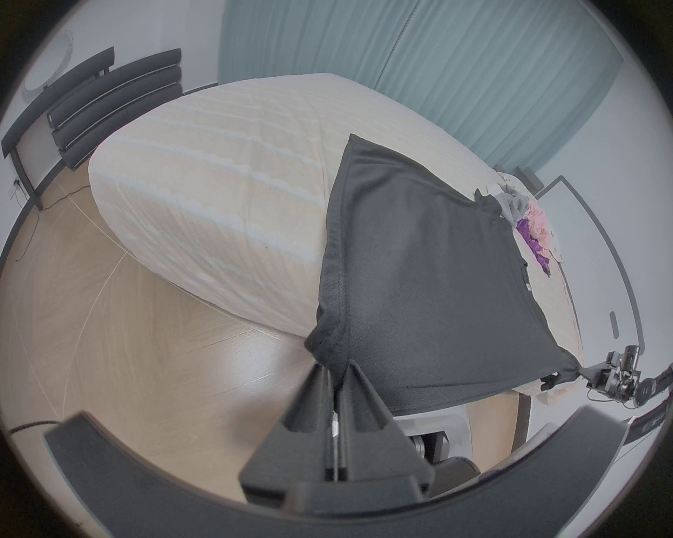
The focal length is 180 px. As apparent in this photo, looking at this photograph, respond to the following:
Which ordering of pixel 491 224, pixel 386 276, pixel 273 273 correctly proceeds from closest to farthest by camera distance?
pixel 386 276
pixel 273 273
pixel 491 224

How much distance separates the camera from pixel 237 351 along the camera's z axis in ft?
1.53

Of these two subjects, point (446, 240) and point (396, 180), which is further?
point (396, 180)

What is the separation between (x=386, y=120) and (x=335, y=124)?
0.31 m

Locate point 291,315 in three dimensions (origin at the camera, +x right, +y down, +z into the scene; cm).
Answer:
(-7.4, 7.9, 30.2)

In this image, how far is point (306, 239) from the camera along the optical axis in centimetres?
19.9

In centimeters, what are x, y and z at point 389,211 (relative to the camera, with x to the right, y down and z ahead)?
(8.1, -8.6, 25.7)

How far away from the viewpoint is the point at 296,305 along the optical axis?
0.26 metres

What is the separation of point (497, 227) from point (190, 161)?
706 mm

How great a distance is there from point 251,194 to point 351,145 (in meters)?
0.23

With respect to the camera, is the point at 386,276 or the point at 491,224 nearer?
the point at 386,276

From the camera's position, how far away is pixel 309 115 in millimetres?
345

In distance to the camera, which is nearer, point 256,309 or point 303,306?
point 303,306

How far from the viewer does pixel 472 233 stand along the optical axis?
1.102 feet

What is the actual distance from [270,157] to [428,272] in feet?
0.90

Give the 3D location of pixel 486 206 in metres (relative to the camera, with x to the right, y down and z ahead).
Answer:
(0.465, -0.190, 0.440)

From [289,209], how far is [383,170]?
0.21 meters

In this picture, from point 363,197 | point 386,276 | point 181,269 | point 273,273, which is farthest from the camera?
point 181,269

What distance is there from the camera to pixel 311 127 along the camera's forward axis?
315 mm

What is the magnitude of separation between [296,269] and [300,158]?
0.595ft

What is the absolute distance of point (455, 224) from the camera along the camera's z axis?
0.32m

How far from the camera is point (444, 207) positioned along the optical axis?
331 millimetres

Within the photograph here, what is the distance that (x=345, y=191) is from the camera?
24.2 cm
